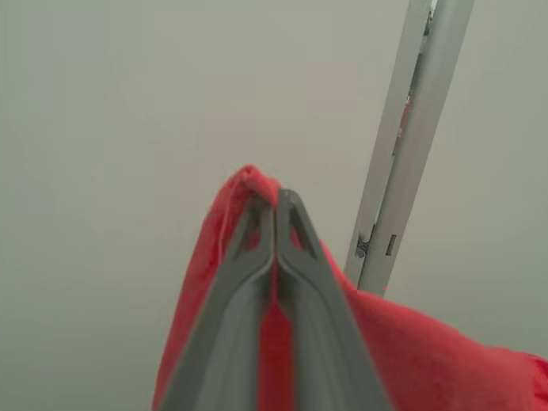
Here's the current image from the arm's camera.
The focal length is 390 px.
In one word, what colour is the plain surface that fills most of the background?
White
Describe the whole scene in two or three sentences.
The two grey fingers of a gripper come up from the bottom of the photo and meet at a piece of red cloth, which rises to a peak there and spreads to the lower right. Behind it is a plain, pale surface. Two slanted pale metal bars run side by side with a narrow gap between them on the right.
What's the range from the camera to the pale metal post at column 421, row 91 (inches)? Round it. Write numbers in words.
eighteen inches
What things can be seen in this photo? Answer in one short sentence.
A red cloth, a gripper's two grey fingers, and a pair of pale metal bars are in view.
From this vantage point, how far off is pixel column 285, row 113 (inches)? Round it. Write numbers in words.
seventeen inches
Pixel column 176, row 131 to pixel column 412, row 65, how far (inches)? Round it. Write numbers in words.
eleven inches
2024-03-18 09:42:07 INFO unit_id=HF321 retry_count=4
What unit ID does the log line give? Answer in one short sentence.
The unit ID is HF321.
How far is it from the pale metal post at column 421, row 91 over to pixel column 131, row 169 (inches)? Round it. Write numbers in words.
fourteen inches
